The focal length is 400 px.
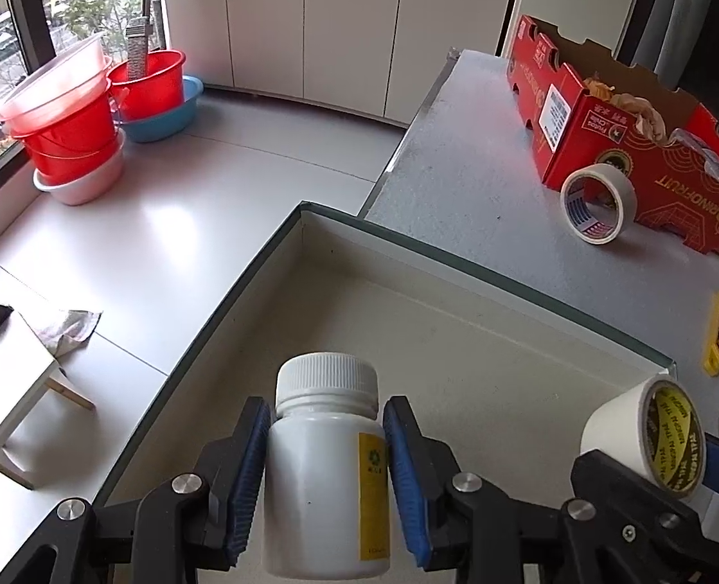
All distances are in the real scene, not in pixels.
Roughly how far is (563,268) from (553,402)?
9.8cm

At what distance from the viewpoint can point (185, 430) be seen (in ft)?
0.451

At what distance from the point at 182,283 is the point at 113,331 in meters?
0.197

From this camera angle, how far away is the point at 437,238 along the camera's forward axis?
229 millimetres

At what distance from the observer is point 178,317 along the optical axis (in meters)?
0.787

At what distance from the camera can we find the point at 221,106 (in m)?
1.294

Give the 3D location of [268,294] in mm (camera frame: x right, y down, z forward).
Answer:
(-41, 1, 177)

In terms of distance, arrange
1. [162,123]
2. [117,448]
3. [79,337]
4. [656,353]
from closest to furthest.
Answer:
[656,353] → [117,448] → [79,337] → [162,123]

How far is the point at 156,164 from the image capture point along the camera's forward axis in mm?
1079

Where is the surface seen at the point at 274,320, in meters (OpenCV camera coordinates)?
(-0.039, 0.013, 0.177)

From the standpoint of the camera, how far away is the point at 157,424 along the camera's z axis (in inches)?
4.66

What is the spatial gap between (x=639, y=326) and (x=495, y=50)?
3.177 ft

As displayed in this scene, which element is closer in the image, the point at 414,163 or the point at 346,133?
the point at 414,163

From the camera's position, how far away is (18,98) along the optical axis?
1.984 ft

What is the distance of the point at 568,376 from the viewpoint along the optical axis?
17.9 centimetres

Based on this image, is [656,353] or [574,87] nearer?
[656,353]

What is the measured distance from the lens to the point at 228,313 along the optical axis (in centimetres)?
14.7

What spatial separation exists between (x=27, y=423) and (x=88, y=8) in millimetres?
1384

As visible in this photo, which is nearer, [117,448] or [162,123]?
[117,448]

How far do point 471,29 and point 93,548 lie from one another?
3.815ft

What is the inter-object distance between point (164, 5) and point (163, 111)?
1.564 feet

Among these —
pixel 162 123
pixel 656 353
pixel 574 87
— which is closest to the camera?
pixel 656 353

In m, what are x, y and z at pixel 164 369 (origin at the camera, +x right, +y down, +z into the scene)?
(-0.389, 0.154, 0.712)
